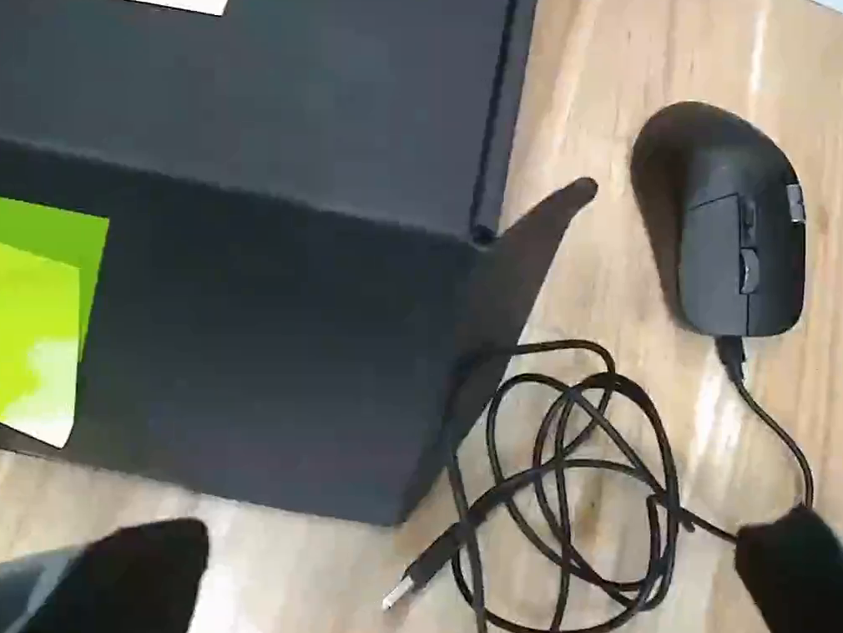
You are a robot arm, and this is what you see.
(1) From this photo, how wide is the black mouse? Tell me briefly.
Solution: The black mouse measures 69 mm across.
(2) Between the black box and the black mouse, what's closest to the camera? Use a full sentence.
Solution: Of the black box and the black mouse, nearest the camera position is the black box.
